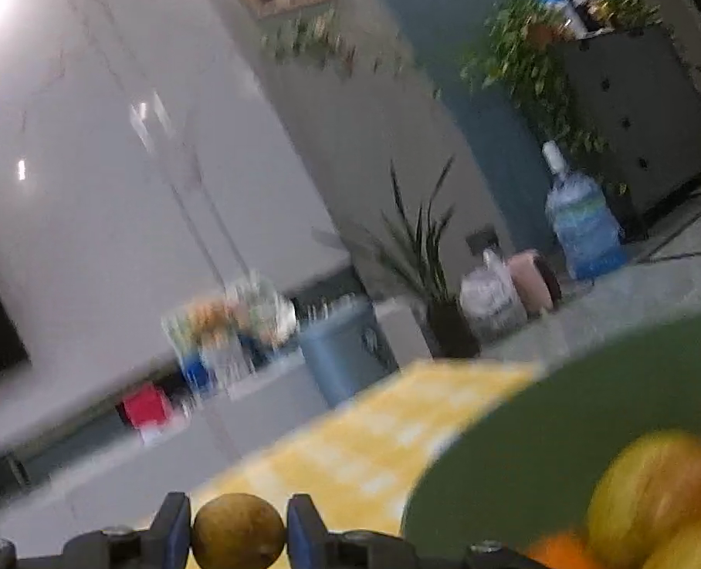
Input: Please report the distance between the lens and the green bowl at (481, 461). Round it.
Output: 0.24 m
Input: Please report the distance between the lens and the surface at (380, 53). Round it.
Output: 2.40 m
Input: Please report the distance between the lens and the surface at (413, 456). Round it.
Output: 0.45 m
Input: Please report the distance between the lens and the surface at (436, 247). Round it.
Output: 2.07 m
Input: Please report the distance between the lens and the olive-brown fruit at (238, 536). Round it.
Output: 0.11 m
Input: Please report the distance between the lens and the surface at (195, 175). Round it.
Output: 2.02 m
